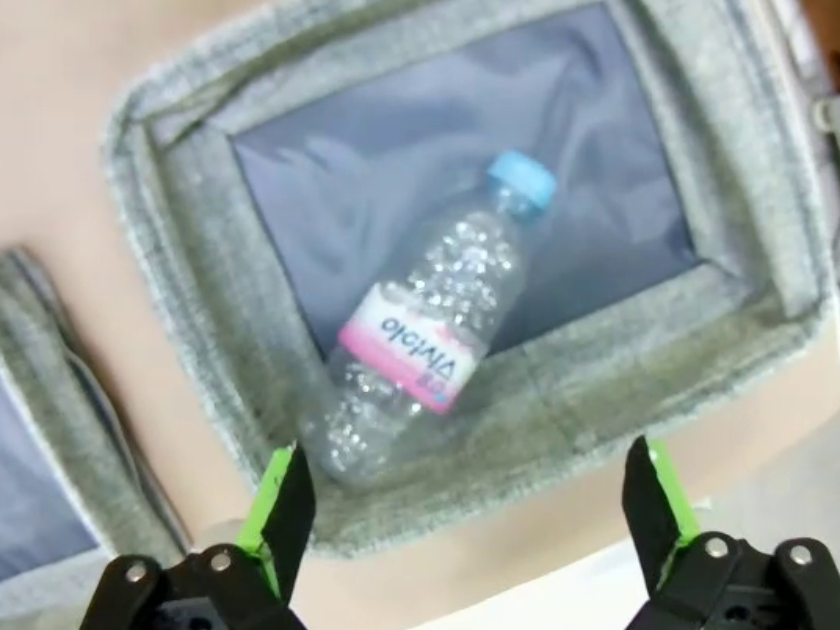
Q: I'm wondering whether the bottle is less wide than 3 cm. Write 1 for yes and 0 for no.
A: 0
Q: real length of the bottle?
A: 16.7 cm
